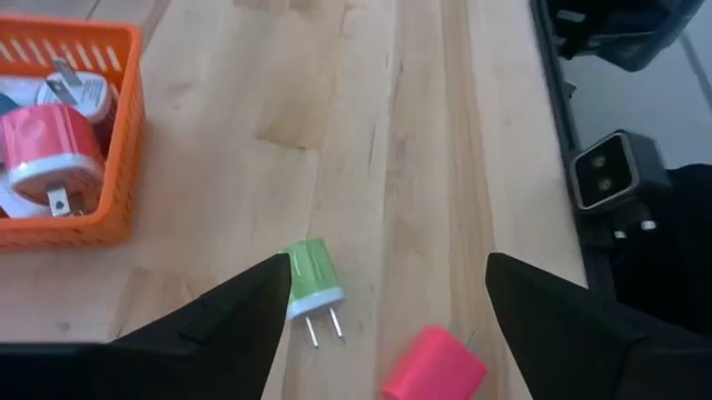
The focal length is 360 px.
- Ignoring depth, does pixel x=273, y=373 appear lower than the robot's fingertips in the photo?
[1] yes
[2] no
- [1]
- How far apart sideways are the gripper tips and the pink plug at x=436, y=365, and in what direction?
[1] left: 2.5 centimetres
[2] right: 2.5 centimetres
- [2]
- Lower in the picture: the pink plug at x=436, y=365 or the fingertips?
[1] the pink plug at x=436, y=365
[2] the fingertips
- [1]
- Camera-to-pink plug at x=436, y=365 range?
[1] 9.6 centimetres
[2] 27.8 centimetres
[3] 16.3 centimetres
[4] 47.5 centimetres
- [3]
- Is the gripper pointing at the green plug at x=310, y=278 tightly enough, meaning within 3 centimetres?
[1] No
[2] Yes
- [1]
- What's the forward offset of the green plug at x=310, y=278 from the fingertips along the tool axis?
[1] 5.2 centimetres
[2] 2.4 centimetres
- [1]
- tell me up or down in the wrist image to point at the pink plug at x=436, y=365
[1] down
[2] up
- [1]
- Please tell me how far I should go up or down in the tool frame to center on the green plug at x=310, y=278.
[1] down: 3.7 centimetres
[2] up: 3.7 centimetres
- [1]
